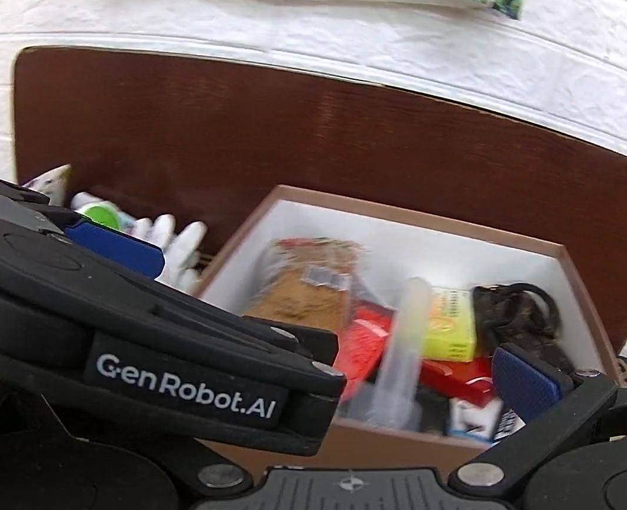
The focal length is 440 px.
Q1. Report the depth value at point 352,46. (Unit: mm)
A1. 404 millimetres.

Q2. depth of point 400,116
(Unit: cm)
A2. 39.6 centimetres.

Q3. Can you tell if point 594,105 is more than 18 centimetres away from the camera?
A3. Yes.

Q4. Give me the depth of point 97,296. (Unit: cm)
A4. 6.8 centimetres.

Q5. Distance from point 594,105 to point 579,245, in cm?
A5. 15.0 centimetres.

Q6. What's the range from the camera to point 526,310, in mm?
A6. 364 millimetres.

